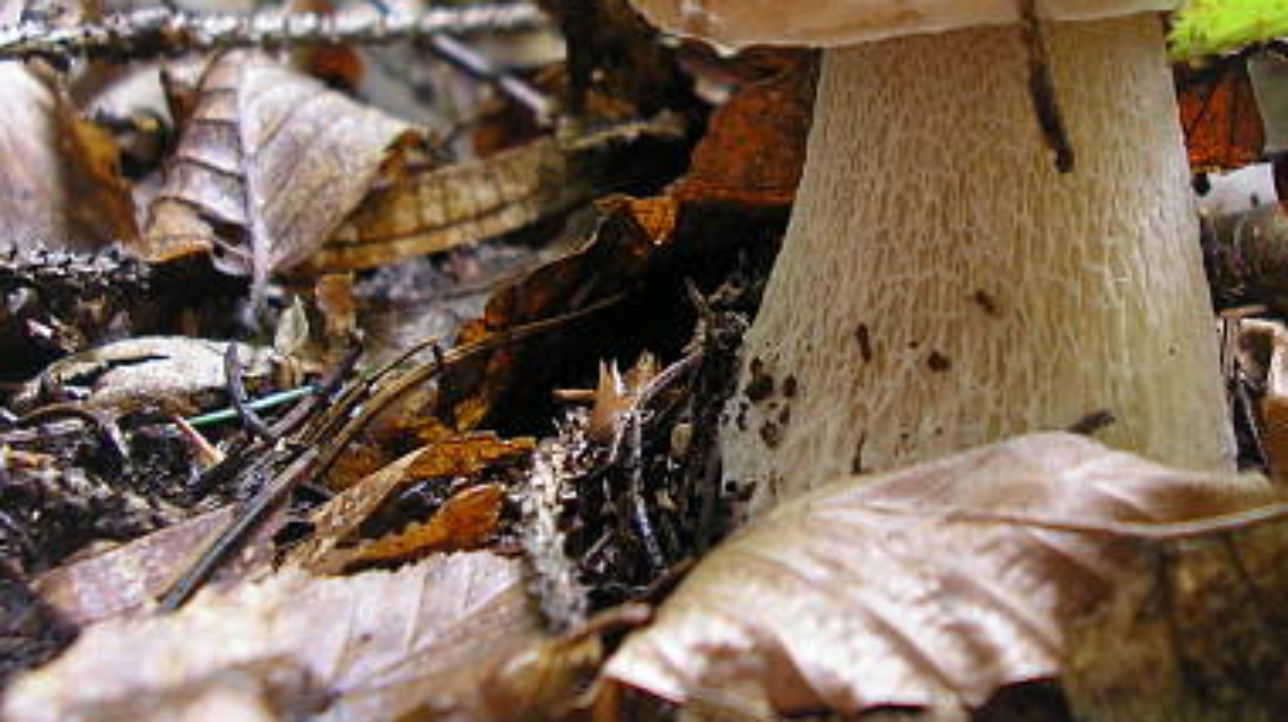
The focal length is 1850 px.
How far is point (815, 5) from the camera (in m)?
0.218
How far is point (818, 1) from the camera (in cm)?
21.7
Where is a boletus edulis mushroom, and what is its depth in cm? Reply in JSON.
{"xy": [974, 52], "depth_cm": 24.6}
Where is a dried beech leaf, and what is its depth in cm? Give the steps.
Pixel: (913, 581)
Edges: (615, 676), (1259, 486)
Span in the image = √((1259 − 615)² + (676 − 486)²) = 671 px
True span ≈ 7.0 cm
Distance from the camera = focal length × true span / span in the image = 1850 × 7.0 / 671 = 19.3 cm
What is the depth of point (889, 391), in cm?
24.3
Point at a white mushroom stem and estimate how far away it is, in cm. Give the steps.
Pixel: (981, 266)
Edges: (730, 455), (1177, 123)
Span in the image = √((1177 − 730)² + (455 − 123)²) = 557 px
True span ≈ 7.4 cm
Distance from the camera = focal length × true span / span in the image = 1850 × 7.4 / 557 = 24.6 cm
